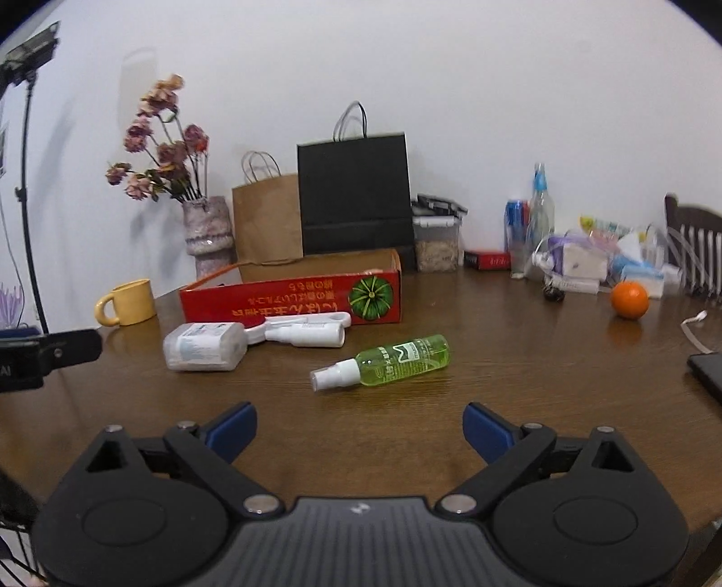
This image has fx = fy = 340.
[request] From where this photo was taken, how far away is the wooden table near (519, 361)? Measure in mm.
[reply] Around 315 millimetres.
[request] From where this photo was taken, how far away is the point at (564, 327)? Measure in mm.
[reply] Around 388 millimetres.
[request] From where this photo was taken, how far away is the point at (224, 420)? Measure in mm.
[reply] Around 103 millimetres.
[request] From where this photo was taken, how far away is the point at (306, 49)? Measure in mm.
[reply] Around 677 millimetres.
